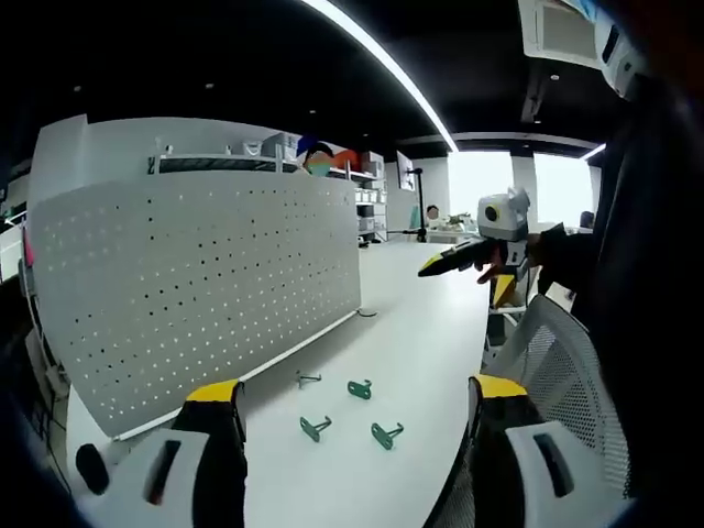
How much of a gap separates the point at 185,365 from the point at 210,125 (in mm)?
3173

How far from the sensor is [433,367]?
39.1 centimetres

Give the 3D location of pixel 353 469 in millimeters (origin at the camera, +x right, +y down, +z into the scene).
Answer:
(-1, 233, 203)

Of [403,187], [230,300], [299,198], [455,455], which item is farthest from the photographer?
[403,187]

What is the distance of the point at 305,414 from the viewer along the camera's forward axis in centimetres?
29.9

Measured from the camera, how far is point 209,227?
11.95 inches

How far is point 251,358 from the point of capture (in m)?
0.385

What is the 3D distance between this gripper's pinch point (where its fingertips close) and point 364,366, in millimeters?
321

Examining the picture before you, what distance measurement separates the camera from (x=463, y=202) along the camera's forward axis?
488.3cm

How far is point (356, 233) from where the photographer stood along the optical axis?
2.074ft

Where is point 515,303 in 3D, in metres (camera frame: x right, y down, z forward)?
(0.868, 0.164, 1.033)

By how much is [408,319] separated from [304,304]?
0.927 feet

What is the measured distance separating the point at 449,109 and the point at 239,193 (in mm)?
4277

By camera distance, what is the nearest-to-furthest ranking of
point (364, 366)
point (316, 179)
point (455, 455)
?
point (455, 455)
point (364, 366)
point (316, 179)

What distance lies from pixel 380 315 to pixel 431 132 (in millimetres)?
4962

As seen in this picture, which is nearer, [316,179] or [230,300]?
[230,300]

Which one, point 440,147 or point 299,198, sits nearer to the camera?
point 299,198

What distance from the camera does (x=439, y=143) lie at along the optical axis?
15.315 feet

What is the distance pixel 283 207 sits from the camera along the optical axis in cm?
41.9

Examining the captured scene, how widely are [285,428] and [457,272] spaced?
985 millimetres

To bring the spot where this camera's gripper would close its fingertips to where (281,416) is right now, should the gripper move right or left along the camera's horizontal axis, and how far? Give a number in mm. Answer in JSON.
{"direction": "left", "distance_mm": 108}

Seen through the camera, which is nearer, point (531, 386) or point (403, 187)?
point (531, 386)

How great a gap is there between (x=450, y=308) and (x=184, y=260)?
66.1cm

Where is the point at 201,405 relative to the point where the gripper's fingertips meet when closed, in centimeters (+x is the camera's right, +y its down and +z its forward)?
(-5.7, 0.1, -5.9)

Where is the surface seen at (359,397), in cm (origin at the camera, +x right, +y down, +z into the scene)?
(0.8, 19.9, 33.4)

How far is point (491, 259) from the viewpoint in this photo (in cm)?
32.8

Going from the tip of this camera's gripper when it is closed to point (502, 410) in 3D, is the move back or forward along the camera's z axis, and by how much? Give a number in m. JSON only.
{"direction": "back", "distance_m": 0.058}
